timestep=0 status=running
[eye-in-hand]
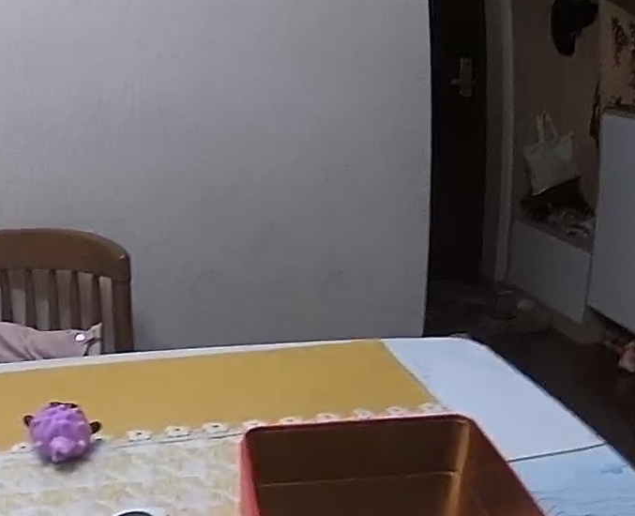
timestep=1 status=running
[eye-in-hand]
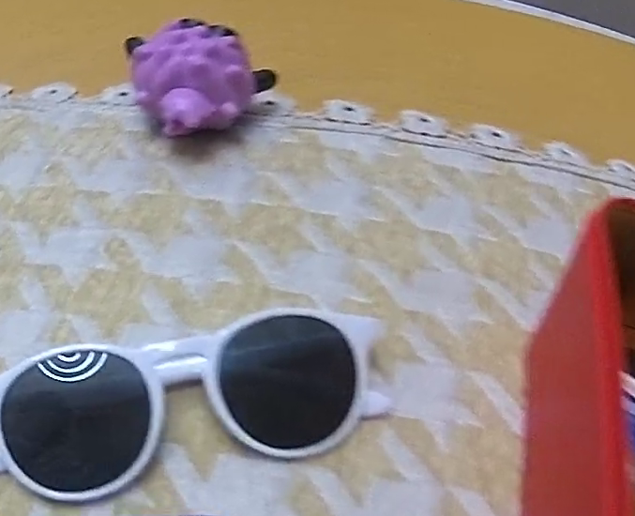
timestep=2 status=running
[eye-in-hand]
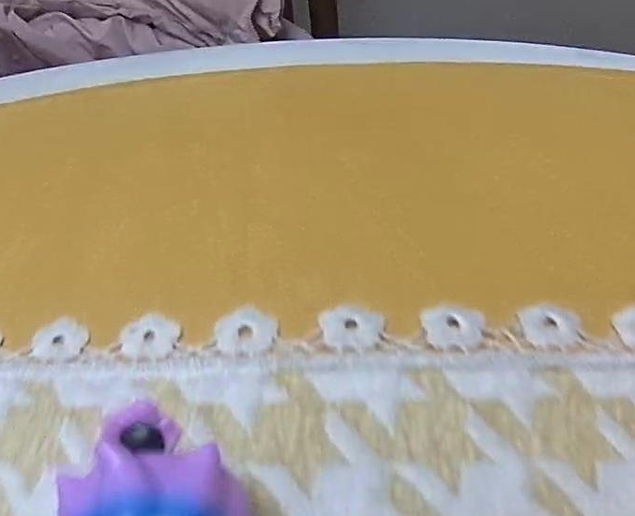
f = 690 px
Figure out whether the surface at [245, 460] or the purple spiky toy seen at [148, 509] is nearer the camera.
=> I'd say the purple spiky toy seen at [148, 509].
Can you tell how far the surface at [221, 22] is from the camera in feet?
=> About 2.3 ft.
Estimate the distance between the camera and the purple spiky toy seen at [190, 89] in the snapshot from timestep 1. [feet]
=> That's 0.9 ft.
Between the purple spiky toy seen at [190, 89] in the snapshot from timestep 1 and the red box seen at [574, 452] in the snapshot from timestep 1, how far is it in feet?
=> My estimate is 0.6 ft.
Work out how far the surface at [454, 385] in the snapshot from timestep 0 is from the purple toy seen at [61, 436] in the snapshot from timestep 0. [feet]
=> Around 1.3 ft, point to point.
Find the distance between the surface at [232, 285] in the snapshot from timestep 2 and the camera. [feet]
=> The surface at [232, 285] in the snapshot from timestep 2 sits about 0.8 ft away.
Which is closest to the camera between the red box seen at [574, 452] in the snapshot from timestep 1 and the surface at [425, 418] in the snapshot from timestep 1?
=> The red box seen at [574, 452] in the snapshot from timestep 1.
